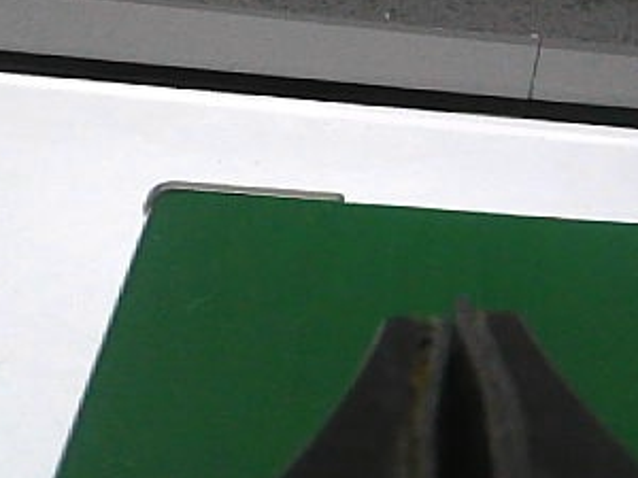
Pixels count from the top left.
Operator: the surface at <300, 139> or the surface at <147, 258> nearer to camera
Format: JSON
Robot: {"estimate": "surface at <147, 258>"}
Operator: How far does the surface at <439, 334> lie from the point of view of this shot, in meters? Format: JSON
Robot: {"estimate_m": 0.111}
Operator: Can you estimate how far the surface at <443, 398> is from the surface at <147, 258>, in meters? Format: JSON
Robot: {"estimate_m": 0.310}
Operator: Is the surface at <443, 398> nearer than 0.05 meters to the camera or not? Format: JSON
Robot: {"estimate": false}
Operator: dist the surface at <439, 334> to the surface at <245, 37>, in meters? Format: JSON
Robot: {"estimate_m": 0.510}
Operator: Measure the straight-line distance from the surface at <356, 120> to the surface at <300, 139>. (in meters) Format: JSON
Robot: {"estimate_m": 0.038}
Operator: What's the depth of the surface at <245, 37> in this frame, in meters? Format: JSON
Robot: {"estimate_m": 0.603}
